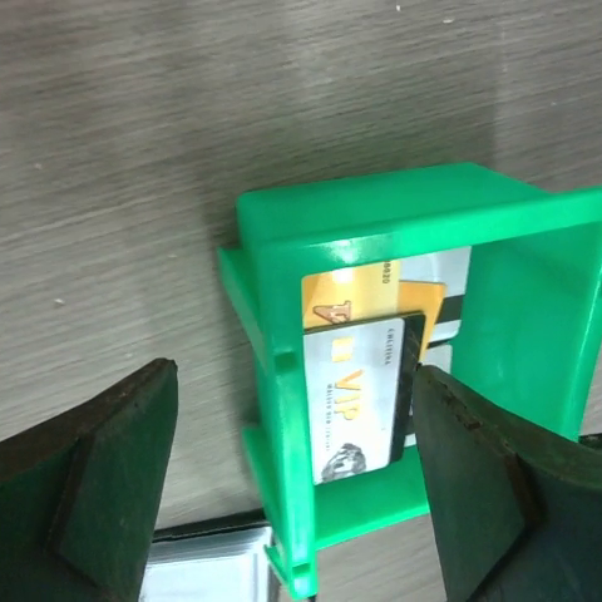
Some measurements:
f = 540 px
<question>What is the distance that the fingertips are from the yellow card at pixel (422, 295)?</question>
<answer>9.6 centimetres</answer>
<question>how far do the fingers have to go forward to get to the silver VIP card at pixel (351, 351)</question>
<answer>4.7 centimetres</answer>
<question>I need to line up with the silver VIP card at pixel (351, 351). How far sideways?</question>
<answer>2.3 centimetres right</answer>
<question>Am I, at my fingertips, closer than 4 centimetres to the green tray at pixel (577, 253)? Write 1 for yes and 0 for no.</question>
<answer>0</answer>
